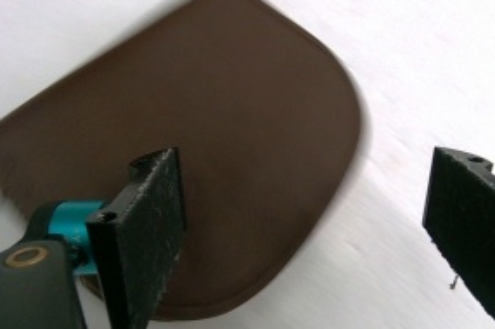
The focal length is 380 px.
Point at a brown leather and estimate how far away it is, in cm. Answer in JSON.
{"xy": [237, 142], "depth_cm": 14.0}
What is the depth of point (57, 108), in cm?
12.2
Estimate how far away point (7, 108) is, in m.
0.125
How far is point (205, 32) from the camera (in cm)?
15.5
